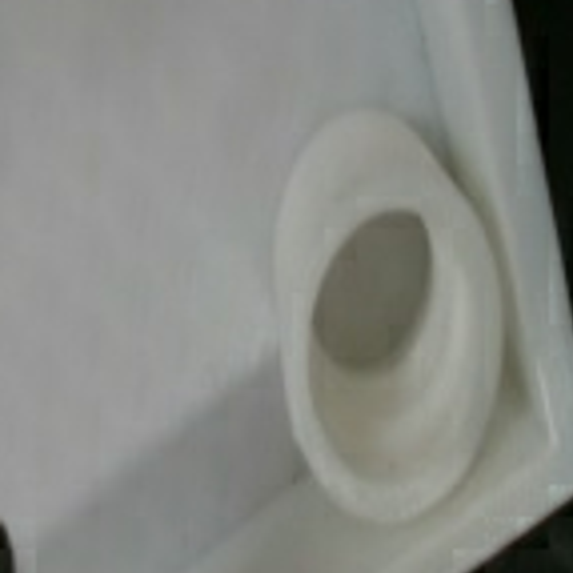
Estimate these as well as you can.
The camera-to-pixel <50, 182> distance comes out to 0.116 metres.
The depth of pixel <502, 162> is 0.107 metres.
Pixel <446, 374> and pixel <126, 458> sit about 0.064 metres from each other.
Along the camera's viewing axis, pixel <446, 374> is 0.111 metres out.
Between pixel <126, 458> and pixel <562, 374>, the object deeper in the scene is pixel <126, 458>.
